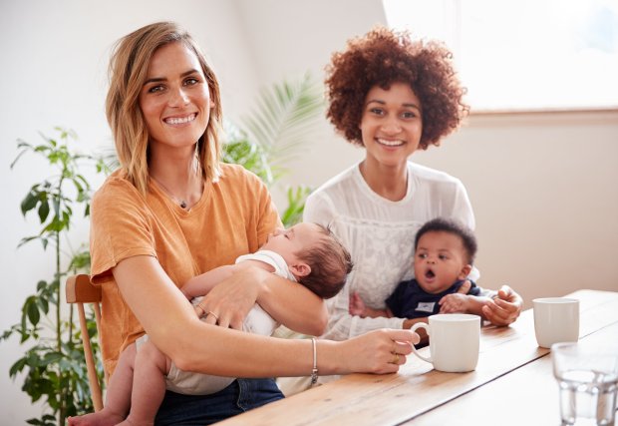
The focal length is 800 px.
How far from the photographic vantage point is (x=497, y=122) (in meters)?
3.62

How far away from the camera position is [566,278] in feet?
11.6

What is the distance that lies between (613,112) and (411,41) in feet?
3.75

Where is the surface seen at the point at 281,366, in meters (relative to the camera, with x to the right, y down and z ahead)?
(-0.06, 0.31, 1.61)

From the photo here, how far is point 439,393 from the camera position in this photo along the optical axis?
4.70 ft

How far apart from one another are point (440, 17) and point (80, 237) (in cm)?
207

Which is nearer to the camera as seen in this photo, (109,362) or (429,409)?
(429,409)

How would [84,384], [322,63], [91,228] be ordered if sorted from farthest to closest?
[322,63], [84,384], [91,228]

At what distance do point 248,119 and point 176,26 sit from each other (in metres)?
2.37

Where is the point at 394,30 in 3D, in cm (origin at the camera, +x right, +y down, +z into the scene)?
(29, -61, 267)

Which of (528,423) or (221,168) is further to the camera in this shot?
(221,168)

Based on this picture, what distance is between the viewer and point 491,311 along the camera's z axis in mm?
2018

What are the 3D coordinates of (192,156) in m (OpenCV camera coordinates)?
(-0.30, -0.15, 2.04)

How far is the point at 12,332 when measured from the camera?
3.00 m

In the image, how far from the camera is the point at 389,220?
2.49 meters

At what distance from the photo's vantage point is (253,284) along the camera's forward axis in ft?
5.86

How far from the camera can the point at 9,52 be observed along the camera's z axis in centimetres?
320

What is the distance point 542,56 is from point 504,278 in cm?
110

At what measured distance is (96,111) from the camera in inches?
140

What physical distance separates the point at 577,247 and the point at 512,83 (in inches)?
37.1

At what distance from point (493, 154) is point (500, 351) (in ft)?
6.72

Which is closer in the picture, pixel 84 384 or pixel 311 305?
pixel 311 305

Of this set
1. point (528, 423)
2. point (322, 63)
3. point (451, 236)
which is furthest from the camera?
point (322, 63)
